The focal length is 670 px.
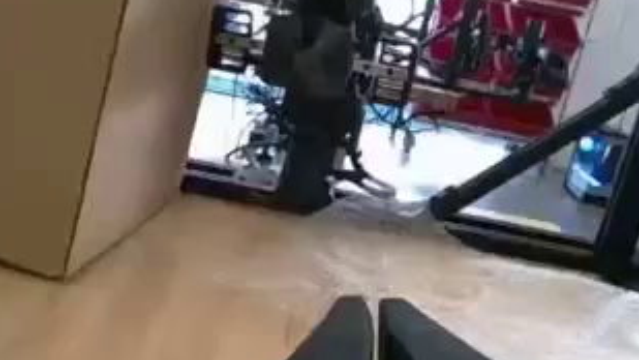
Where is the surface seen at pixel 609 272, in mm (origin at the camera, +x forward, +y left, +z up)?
(697, -304, -97)

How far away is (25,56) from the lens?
1.430 feet

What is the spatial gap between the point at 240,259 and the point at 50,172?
0.524ft

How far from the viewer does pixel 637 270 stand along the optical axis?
694 mm

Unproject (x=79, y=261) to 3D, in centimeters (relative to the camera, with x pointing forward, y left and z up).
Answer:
(45.3, 16.3, -5.6)

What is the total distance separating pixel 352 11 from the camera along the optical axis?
59.3 cm

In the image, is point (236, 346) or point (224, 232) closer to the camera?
point (236, 346)

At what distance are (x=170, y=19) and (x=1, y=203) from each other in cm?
17.6

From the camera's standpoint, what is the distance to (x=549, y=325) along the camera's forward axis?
51.1 cm

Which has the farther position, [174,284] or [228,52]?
[228,52]

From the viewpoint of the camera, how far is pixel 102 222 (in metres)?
0.477

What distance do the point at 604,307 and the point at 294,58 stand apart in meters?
0.345

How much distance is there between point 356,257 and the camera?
0.580 meters

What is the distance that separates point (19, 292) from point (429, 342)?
15.49 inches

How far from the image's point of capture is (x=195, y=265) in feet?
1.648

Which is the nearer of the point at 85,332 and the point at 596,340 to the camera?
the point at 85,332

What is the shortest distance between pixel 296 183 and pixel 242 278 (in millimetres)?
189

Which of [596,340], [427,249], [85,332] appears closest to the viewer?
[85,332]

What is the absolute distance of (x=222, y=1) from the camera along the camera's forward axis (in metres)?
0.600

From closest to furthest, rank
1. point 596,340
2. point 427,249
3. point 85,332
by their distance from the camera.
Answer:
1. point 85,332
2. point 596,340
3. point 427,249

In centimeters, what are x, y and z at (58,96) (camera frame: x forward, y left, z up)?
(43.9, 17.0, 5.4)

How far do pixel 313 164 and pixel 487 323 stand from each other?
24.9 centimetres

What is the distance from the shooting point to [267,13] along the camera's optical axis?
603mm
